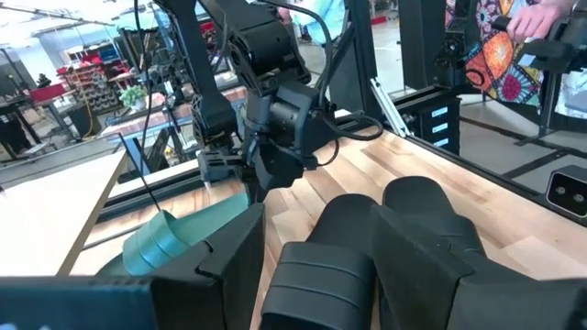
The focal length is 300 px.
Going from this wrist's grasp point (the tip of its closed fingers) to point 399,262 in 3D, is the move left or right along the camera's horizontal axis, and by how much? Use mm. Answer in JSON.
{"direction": "right", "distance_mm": 19}

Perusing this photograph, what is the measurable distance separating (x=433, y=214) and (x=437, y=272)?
257 mm

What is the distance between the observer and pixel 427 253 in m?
0.07

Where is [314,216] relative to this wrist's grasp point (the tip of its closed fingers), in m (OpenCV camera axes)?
(0.019, 0.057, 0.350)

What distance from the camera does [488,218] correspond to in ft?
1.21

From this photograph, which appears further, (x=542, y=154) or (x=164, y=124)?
(x=542, y=154)

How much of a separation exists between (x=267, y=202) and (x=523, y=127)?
2.39 meters

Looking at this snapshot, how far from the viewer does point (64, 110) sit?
3.86 m

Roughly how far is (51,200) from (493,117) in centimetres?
284.6

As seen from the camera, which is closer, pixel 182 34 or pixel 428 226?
pixel 428 226

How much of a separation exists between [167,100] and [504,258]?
5.322 feet

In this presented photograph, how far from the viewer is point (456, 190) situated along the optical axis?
0.43 m

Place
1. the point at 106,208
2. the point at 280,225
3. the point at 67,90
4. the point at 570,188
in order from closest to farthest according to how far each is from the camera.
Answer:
the point at 570,188 → the point at 280,225 → the point at 106,208 → the point at 67,90

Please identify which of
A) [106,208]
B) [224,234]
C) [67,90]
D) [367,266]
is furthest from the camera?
[67,90]

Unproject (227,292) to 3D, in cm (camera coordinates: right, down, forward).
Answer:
(-1.4, 2.6, 6.2)

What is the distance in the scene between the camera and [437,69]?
2.477 feet

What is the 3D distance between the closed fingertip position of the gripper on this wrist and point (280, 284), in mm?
202

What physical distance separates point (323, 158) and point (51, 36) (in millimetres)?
4506

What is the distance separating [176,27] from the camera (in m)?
0.51

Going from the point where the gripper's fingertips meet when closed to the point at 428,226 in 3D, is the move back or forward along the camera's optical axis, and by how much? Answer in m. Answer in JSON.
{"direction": "forward", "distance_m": 0.176}

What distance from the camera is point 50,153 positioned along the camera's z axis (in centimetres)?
383.9

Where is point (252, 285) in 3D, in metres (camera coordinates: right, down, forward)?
(-0.012, 0.033, 0.084)

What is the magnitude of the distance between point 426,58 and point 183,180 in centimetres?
258.9

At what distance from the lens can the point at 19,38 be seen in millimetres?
3510

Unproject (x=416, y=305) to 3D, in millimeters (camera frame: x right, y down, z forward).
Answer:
(30, 35, 74)

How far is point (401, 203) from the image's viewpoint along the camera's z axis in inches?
14.75

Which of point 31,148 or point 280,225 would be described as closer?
point 280,225
